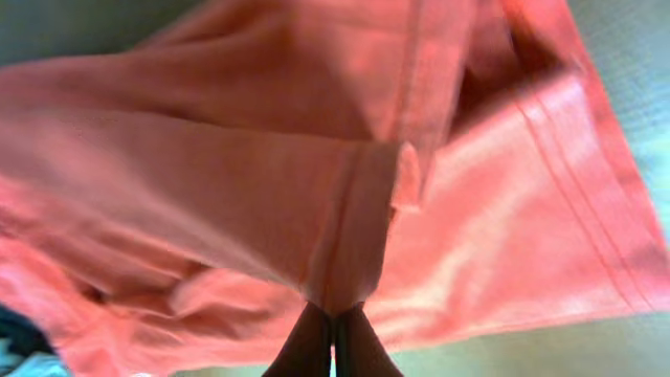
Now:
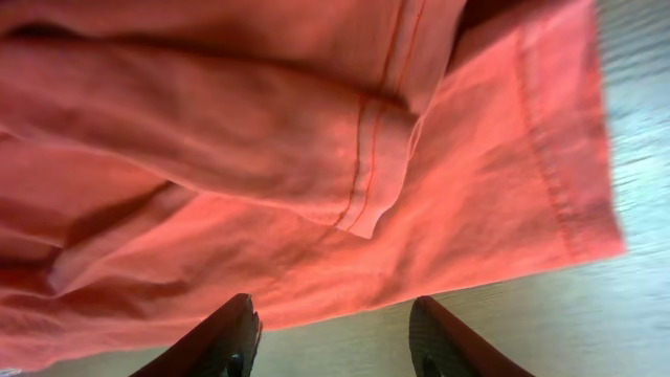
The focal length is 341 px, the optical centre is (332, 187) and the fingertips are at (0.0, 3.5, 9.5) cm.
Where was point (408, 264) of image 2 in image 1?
[460, 302]
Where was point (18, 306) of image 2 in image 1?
[150, 323]
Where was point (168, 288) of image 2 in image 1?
[255, 315]
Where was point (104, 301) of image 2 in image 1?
[209, 323]
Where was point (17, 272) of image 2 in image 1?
[149, 296]
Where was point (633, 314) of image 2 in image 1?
out of view
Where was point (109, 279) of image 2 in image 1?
[212, 305]
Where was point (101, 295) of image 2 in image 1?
[206, 318]
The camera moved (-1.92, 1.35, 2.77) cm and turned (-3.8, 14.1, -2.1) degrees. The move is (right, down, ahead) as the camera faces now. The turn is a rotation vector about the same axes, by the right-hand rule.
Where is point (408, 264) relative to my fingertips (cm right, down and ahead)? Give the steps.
In image 1: (460, 302)
Lens distortion: small
With the camera's turn undone = (460, 302) rotated by (3.8, -14.1, 2.1) degrees = (366, 274)
Shift in x = 366 - 408 = -42 px
Pixels from centre = 366 - 332 = 34 px
Depth = (focal length · move right - pixels from centre · move ahead) / shift = (341 · (-1.92) - 34 · 2.77) / (-42) = (-654.72 - 94.18) / (-42) = -748.9 / (-42) = 17.8 cm
Right of the camera = (x - centre x) · depth / focal length = (408 - 332) · 17.8 / 341 = 4.0 cm
Down from the camera = (y - centre y) · depth / focal length = (264 - 187) · 17.8 / 341 = 4.0 cm
From the fingertips = (right, down, depth) - fingertips = (4.0, 4.0, 17.8) - (0.0, 3.5, 9.5) = (4.0, 0.5, 8.3) cm
Is that point where the fingertips would close? no
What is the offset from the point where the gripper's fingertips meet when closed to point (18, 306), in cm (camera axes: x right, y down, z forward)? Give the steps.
In image 1: (150, 323)
Lens distortion: small
With the camera's turn undone = (150, 323) rotated by (3.8, -14.1, 2.1) degrees = (24, 311)
Shift in x = 24 - 18 = 6 px, too small to triangulate
Depth by eye ≈ 23.4 cm
Right of the camera ≈ -21.8 cm
Down from the camera ≈ 8.3 cm
From the fingertips = (right, down, depth) - fingertips = (-21.8, 8.3, 23.4) - (0.0, 3.5, 9.5) = (-21.8, 4.8, 13.9) cm
Is that point where the fingertips would close? no
